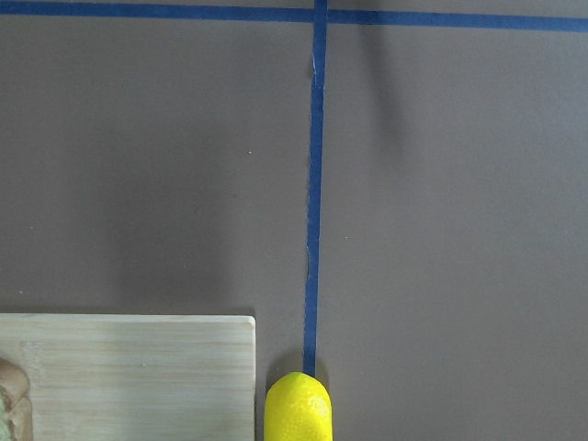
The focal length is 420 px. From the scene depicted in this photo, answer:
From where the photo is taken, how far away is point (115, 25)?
32.5cm

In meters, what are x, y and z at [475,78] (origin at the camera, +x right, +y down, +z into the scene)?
(0.142, -0.111, 0.334)

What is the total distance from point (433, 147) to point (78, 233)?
291 mm

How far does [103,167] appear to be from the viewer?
335 mm

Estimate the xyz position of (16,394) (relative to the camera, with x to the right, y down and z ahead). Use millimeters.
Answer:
(-210, 132, 319)

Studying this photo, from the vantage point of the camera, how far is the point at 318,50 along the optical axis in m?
0.330

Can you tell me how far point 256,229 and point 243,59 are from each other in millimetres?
133

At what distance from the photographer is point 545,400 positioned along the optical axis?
0.358 m

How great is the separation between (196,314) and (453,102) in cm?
26.7

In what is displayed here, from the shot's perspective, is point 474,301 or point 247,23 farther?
point 474,301

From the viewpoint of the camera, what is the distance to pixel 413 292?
348 mm

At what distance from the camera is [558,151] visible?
34.1cm

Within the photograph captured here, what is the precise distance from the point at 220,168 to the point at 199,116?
4.3cm

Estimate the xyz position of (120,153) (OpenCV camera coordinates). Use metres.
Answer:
(-0.137, -0.051, 0.334)

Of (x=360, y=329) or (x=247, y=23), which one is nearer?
(x=247, y=23)

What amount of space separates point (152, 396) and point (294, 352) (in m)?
0.118

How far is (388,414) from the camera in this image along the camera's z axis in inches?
14.03

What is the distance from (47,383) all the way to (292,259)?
0.217 m

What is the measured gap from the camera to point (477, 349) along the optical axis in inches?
13.91

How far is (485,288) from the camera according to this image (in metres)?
0.349
